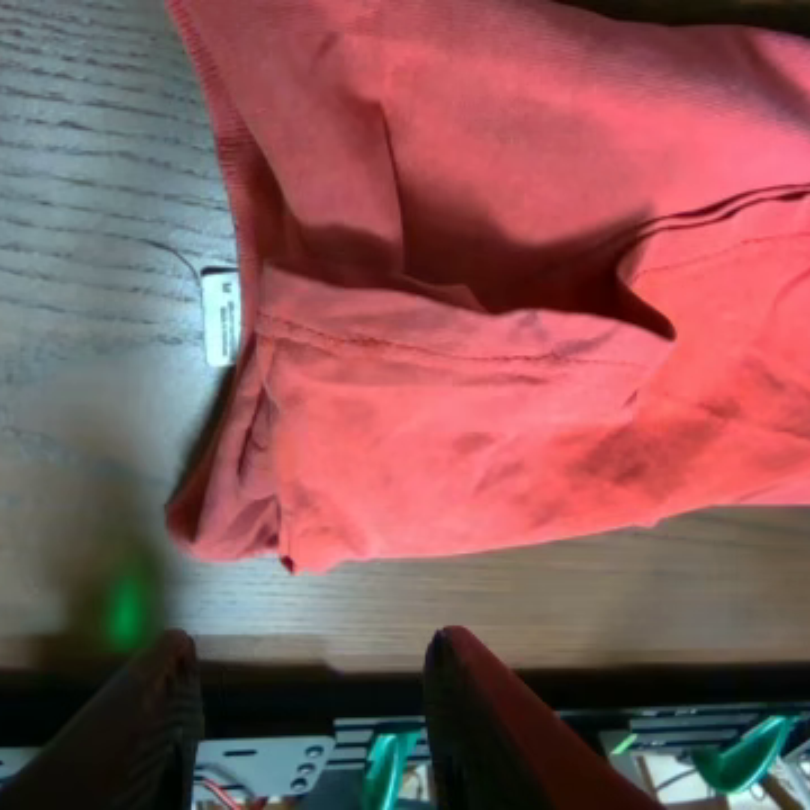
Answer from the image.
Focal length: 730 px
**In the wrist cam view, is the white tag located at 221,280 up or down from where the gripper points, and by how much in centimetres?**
Up by 1.5 centimetres.

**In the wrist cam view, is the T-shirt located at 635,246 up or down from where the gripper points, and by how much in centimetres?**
Up by 2.6 centimetres.

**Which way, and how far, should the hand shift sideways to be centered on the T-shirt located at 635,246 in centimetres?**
Right by 8.5 centimetres.

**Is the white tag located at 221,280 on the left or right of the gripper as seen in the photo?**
Left.

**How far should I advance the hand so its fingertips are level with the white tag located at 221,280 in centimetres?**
About 12.3 centimetres.

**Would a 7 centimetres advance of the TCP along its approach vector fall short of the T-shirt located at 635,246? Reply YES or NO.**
YES.

